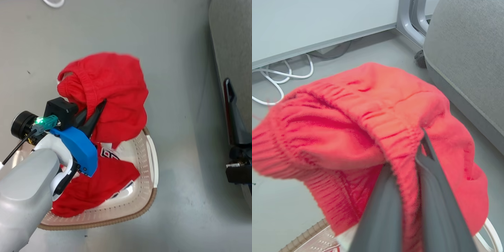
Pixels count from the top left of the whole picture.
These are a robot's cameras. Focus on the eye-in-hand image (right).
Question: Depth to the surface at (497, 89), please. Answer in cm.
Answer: Maybe 32.0 cm.

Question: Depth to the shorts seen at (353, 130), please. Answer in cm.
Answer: Maybe 8.7 cm.

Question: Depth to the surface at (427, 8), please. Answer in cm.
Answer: Maybe 66.5 cm.

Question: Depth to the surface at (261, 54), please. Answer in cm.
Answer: Maybe 50.9 cm.

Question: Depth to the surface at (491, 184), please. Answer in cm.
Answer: Maybe 41.4 cm.

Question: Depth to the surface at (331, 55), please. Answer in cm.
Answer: Maybe 64.5 cm.

